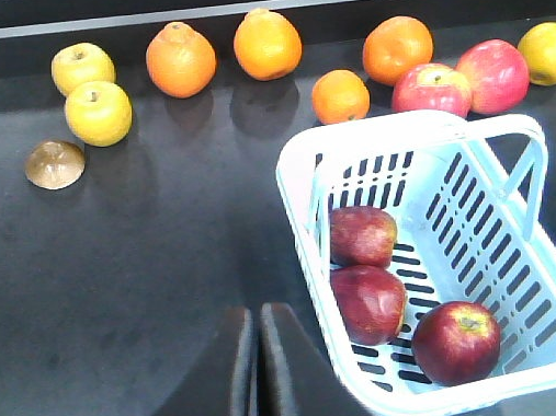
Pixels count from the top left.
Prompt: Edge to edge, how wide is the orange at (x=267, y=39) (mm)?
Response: It's about 95 millimetres across.

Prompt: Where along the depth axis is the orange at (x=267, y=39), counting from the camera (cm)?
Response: It's roughly 72.2 centimetres from the lens.

